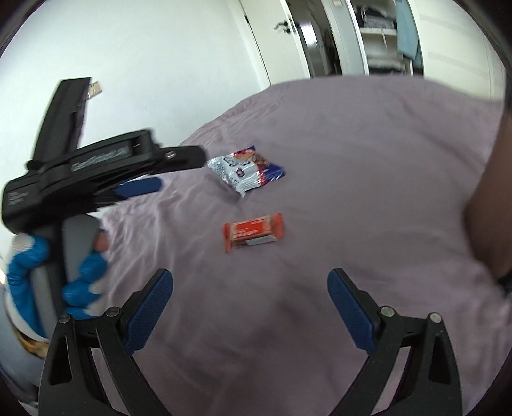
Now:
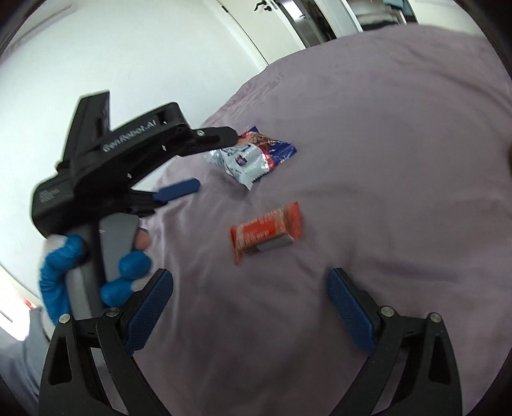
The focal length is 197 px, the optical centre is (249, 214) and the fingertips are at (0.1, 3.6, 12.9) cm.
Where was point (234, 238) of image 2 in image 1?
[228, 232]
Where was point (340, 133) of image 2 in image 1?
[323, 167]
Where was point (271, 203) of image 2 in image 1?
[259, 211]
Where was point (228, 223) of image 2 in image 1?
[221, 221]
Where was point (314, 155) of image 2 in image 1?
[300, 180]
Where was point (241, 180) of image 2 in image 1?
[237, 188]
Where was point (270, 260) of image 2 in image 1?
[256, 252]
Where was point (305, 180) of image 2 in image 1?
[288, 199]
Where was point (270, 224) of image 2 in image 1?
[259, 225]
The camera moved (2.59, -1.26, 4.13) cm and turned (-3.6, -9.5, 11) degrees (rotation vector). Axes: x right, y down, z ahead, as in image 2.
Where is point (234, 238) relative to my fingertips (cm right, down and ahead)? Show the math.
In image 1: (228, 232)
Lens distortion: small
Without the rotation = (228, 232) rotated by (3.6, 9.5, -11) degrees = (263, 220)
Disparity in x = 263 − 234 = 29 px
Pixels from centre = 263 − 249 = 14 px
Depth = (focal length × move right − pixels from centre × move ahead) / disparity = (197 × 2.59 − 14 × 4.13) / 29 = (510.23 − 57.82) / 29 = 452.41 / 29 = 15.6 cm
Right of the camera = (x − centre x) × depth / focal length = (234 − 249) × 15.6 / 197 = -1.2 cm
Down from the camera = (y − centre y) × depth / focal length = (238 − 214) × 15.6 / 197 = 1.9 cm
From the fingertips = (right, down, depth) − fingertips = (-1.2, 1.9, 15.6) − (0.1, 3.6, 12.9) = (-1.3, -1.7, 2.7) cm
Between the fingers? no
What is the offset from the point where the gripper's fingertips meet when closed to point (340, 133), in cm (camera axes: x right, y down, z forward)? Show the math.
In image 1: (323, 167)
Lens distortion: too large to triangulate
Depth ≈ 17.1 cm
Right of the camera ≈ 9.0 cm
Down from the camera ≈ -8.1 cm
From the fingertips = (right, down, depth) − fingertips = (9.0, -8.1, 17.1) − (0.1, 3.6, 12.9) = (8.9, -11.7, 4.2) cm
Between the fingers? no
